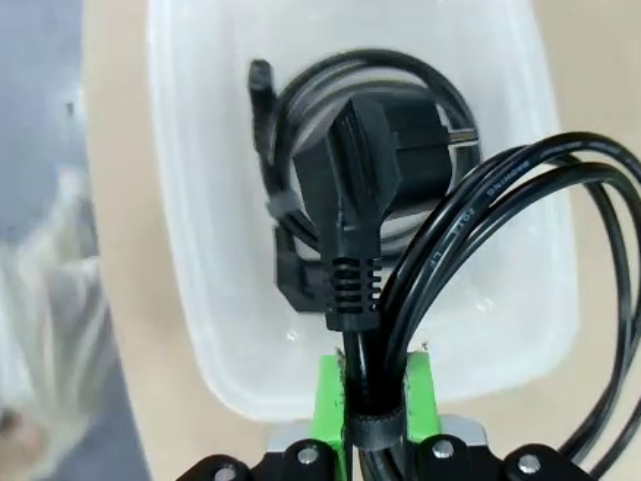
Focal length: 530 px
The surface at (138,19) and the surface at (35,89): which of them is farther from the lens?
The surface at (35,89)
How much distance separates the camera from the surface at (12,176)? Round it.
137 cm
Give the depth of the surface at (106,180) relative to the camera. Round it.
41 cm
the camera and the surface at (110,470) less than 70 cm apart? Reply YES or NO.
NO
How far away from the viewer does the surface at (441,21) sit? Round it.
37 cm
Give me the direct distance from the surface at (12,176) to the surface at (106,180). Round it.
122 cm
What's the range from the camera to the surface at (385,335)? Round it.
14 cm
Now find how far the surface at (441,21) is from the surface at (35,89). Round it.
139 cm
